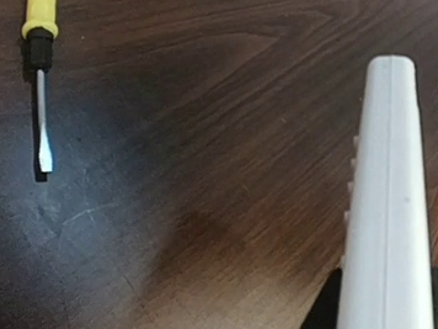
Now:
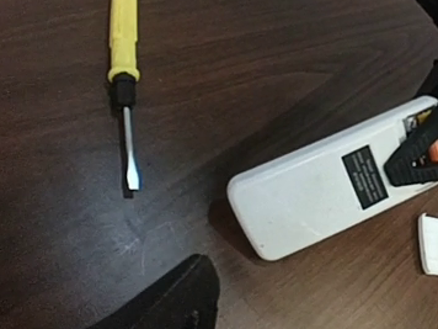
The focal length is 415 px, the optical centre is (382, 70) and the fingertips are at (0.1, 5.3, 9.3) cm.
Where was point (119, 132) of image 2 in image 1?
[32, 100]
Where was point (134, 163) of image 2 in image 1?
[47, 139]
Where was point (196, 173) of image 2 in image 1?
[120, 149]
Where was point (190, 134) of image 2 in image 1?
[114, 103]
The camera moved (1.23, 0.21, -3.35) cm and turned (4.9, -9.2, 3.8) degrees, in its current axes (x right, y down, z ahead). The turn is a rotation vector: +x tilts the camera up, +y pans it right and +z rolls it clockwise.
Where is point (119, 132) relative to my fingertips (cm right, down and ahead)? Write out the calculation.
Match in image 1: (32, 100)
Lens distortion: noticeable, but triangulation still works here
Corrected for the turn = (32, 100) rotated by (-4.9, 9.2, -3.8) degrees = (134, 150)
Parallax in y = 150 - 132 = 18 px
Pixels from centre = 150 - 70 = 80 px
Depth = (focal length * move down - pixels from centre * move ahead) / parallax = (415 * 0.21 - 80 * (-3.35)) / 18 = (87.15 - (-268)) / 18 = 355.15 / 18 = 19.7 cm
Right of the camera ~ -14.6 cm
Down from the camera ~ 3.5 cm
Offset = (right, down, depth) - fingertips = (-14.6, 3.5, 19.7) - (0.1, 5.3, 9.3) = (-14.7, -1.8, 10.4) cm
Would the fingertips close on that exact spot? no
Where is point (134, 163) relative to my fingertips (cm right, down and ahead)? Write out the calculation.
Match in image 1: (47, 139)
Lens distortion: too large to triangulate
Estimated depth ~ 19.0 cm
Right of the camera ~ -13.2 cm
Down from the camera ~ 4.9 cm
Offset = (right, down, depth) - fingertips = (-13.2, 4.9, 19.0) - (0.1, 5.3, 9.3) = (-13.3, -0.4, 9.7) cm
Would the fingertips close on that exact spot? no
